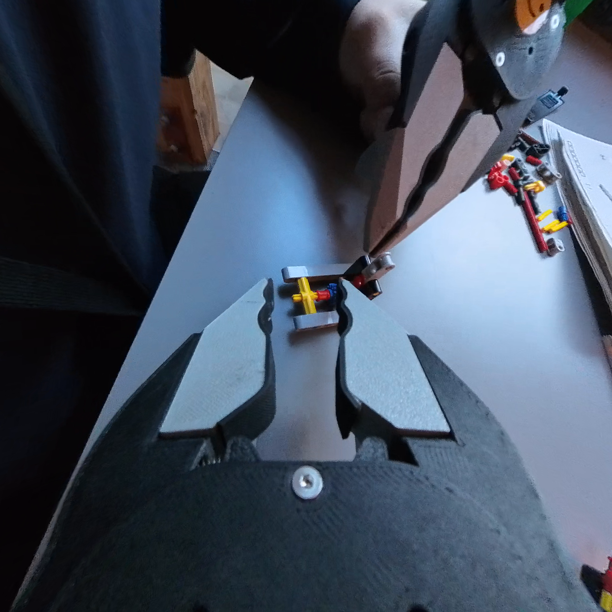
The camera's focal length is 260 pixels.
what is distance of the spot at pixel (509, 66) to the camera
134mm.

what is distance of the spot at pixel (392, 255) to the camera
196mm.

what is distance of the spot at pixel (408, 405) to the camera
69mm.

